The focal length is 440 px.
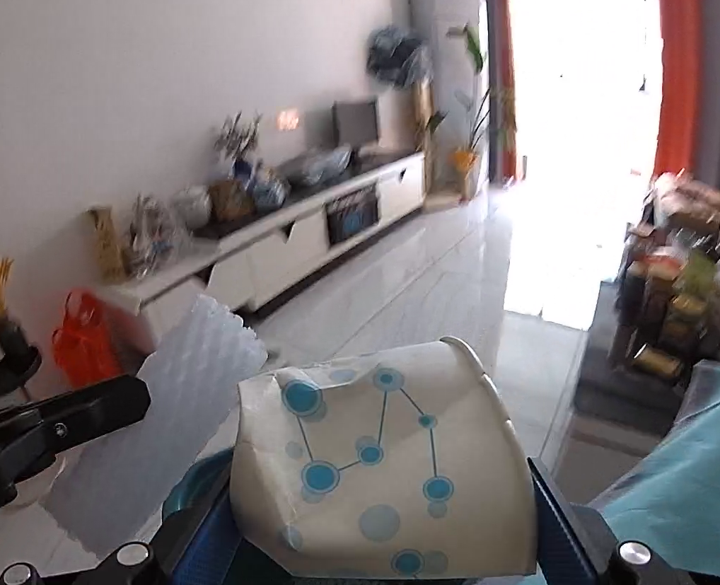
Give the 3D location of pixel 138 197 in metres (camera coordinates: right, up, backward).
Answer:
(-0.852, 0.392, -1.507)

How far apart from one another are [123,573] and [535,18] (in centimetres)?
397.7

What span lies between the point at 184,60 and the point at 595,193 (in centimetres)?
316.1

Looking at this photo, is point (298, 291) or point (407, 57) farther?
point (407, 57)

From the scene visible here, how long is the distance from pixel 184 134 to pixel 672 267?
182.9cm

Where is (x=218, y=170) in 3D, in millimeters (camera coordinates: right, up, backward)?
(-645, 574, -1884)

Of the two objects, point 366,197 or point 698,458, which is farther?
point 366,197

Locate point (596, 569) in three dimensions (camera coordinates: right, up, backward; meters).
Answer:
(0.042, -0.048, -0.057)

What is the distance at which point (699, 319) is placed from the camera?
723 millimetres

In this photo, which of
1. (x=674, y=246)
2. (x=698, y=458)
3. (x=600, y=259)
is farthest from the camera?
(x=600, y=259)

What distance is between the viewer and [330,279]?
212.9cm

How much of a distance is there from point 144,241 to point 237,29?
1.13 metres

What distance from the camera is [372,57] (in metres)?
2.65

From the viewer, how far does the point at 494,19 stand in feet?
9.26

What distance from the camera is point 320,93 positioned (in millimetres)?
2343

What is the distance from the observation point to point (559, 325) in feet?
5.38

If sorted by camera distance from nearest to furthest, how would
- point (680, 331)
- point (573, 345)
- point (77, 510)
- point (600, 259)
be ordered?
point (77, 510)
point (680, 331)
point (573, 345)
point (600, 259)

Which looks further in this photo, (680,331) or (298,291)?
(298,291)

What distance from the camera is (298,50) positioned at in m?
2.11

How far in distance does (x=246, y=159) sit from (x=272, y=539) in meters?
2.00

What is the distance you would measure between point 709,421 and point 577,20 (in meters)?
3.72

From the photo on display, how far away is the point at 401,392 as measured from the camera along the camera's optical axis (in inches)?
4.52

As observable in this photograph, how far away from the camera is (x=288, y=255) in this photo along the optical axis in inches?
73.43
